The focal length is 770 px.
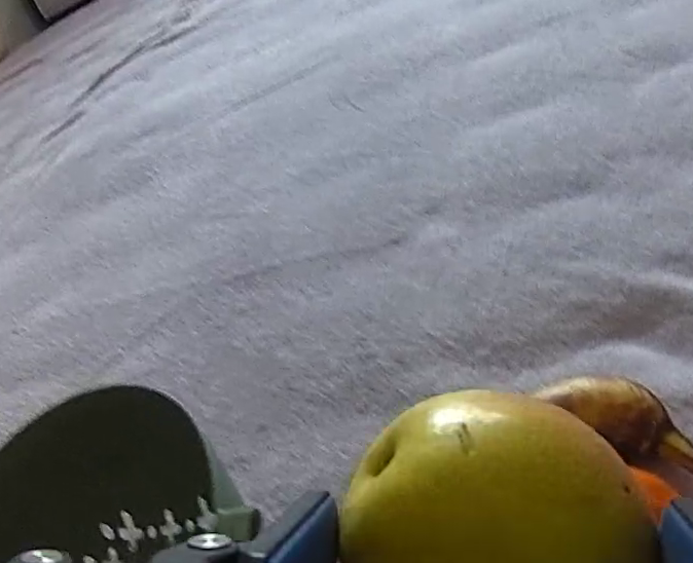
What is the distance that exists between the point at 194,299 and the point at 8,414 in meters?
0.180

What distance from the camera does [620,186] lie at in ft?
1.399

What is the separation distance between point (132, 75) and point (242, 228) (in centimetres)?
58.1

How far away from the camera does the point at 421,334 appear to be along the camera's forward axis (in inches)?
16.27

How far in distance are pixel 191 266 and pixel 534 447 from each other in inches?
18.99

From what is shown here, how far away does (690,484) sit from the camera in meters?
0.278

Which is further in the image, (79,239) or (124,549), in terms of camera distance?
(79,239)

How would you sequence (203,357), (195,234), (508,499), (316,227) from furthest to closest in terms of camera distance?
(195,234), (316,227), (203,357), (508,499)

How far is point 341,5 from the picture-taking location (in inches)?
34.75

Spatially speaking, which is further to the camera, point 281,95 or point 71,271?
point 281,95

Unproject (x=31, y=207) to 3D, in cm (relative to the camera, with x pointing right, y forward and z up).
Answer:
(-37.9, 86.5, 9.1)

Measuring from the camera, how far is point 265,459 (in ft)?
1.315

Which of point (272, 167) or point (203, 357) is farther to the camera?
point (272, 167)

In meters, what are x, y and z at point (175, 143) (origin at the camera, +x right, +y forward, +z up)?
(-0.181, 0.784, 0.143)

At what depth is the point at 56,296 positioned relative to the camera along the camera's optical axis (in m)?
0.659

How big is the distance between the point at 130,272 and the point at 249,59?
0.366 m

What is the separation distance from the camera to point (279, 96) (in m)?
0.755

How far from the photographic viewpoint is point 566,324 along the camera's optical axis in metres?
0.369

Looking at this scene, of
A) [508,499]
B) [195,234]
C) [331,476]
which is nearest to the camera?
[508,499]

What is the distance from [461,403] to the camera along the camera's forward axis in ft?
0.448

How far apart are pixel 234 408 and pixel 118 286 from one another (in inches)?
8.83

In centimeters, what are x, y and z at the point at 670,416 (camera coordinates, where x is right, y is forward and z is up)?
(13.7, 30.4, -5.7)

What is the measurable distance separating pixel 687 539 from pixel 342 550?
6.1cm
